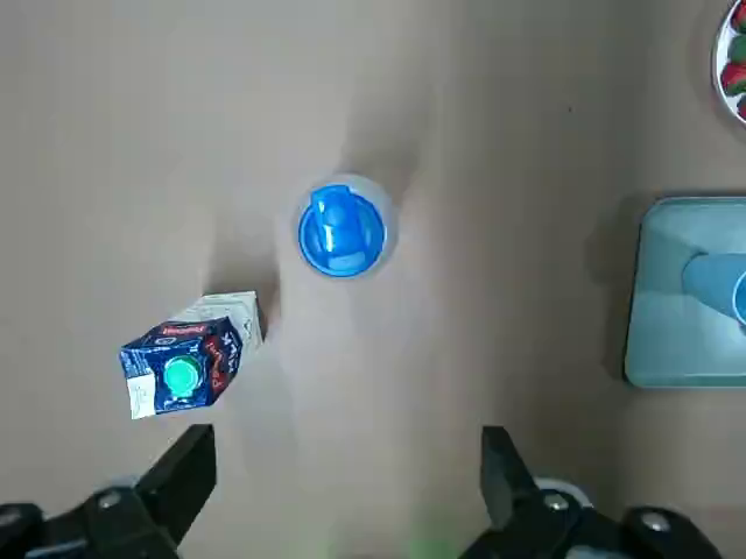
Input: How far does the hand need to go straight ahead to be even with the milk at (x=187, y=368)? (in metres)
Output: Depth-wise, along the approach, the milk at (x=187, y=368) lies in front of the fingers by 0.237 metres.
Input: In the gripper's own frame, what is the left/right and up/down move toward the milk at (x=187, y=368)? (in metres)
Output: The in-plane displacement from the gripper axis to the milk at (x=187, y=368) amounts to 0.163 metres to the left and 0.054 metres down.
